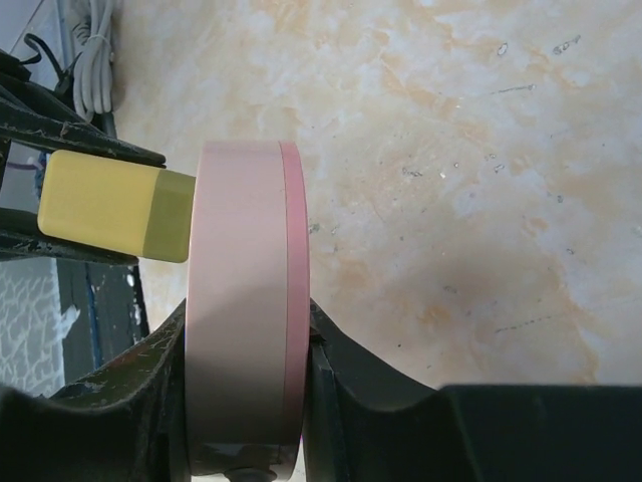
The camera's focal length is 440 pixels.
How far away does the yellow plug @ x=116, y=203 sit from the point where this was shot?
(1) 7.9 centimeters
(2) 12.3 centimeters
Answer: (2) 12.3 centimeters
Follow the gripper's pointing line: does it get within 3 centimeters of the yellow plug @ x=116, y=203?
(1) Yes
(2) No
Answer: (2) No
